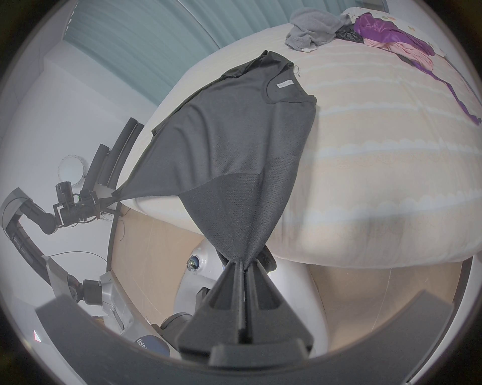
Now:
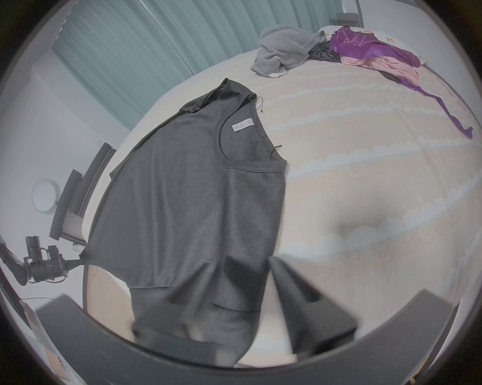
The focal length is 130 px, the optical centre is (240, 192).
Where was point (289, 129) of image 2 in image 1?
[320, 87]
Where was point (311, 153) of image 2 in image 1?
[335, 101]
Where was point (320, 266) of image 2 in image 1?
[344, 159]
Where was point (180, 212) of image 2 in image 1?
[239, 137]
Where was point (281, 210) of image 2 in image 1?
[316, 129]
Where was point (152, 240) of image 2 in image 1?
[212, 159]
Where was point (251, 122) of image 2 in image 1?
[292, 82]
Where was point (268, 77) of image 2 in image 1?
[301, 51]
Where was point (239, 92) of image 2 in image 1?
[279, 60]
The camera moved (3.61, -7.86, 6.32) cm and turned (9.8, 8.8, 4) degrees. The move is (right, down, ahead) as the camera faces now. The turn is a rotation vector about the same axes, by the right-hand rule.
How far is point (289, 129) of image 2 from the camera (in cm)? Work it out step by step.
In image 1: (320, 87)
Lens distortion: too large to triangulate
Depth by eye ≈ 15.4 cm
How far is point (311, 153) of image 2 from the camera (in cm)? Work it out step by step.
In image 1: (335, 101)
Lens distortion: too large to triangulate
Depth by eye ≈ 12.7 cm
